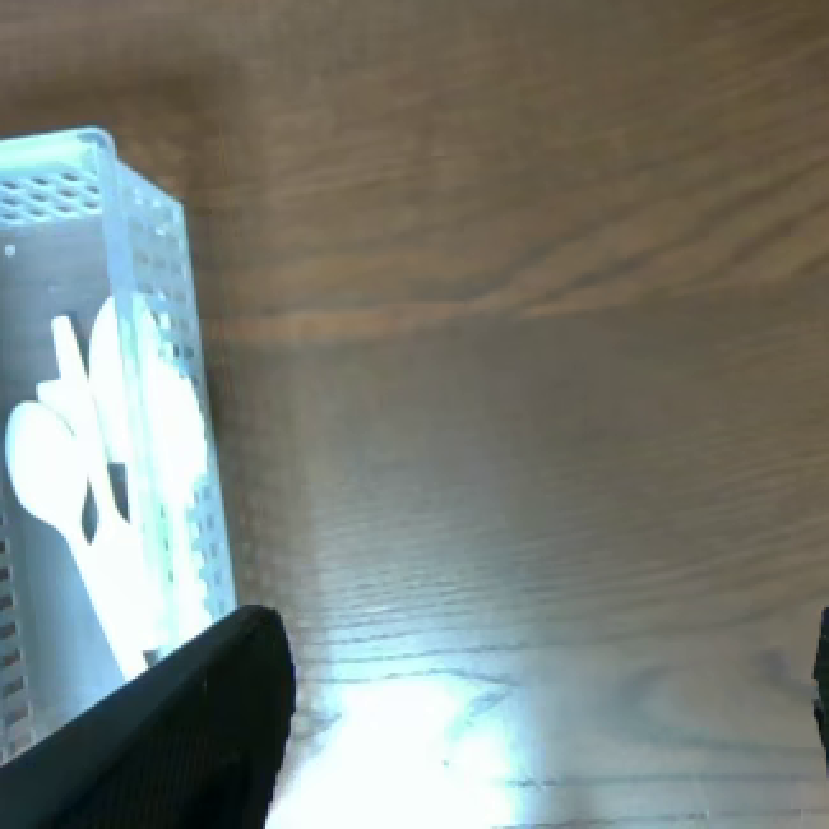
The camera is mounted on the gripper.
Give the along-axis distance from the fingertip plane to the spoon at (x=39, y=445).
0.276 m
Sideways, where's the spoon at (x=39, y=445) compared to the fingertips?
Left by 0.246 m
